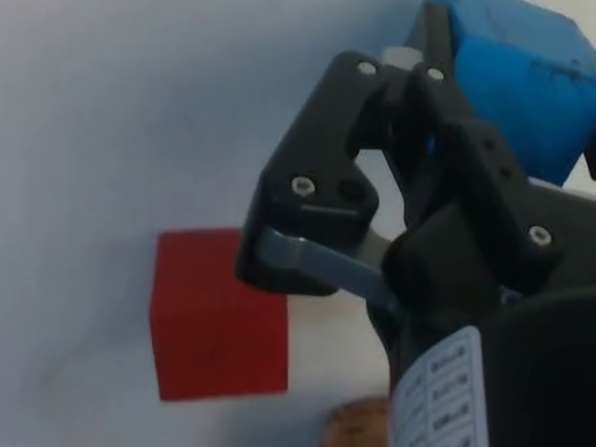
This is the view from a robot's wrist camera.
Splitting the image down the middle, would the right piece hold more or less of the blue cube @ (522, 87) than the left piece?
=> More.
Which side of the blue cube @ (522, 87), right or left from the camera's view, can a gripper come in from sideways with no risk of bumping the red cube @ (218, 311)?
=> Right.
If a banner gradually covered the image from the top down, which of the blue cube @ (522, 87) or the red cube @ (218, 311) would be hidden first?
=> The blue cube.
